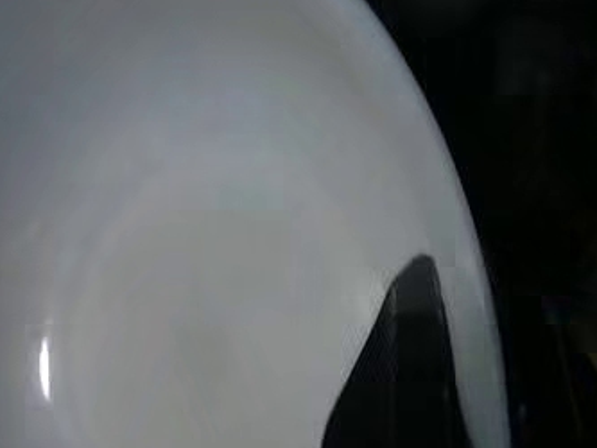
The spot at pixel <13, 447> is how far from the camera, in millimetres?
About 164 mm

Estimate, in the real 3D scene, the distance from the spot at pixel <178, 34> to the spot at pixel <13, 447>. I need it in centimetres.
About 9.5 cm

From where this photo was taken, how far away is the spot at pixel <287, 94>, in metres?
About 0.117 m

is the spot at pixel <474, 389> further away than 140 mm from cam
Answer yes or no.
No

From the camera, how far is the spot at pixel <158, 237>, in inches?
About 5.8 in

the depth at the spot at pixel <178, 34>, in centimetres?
About 12.5 cm

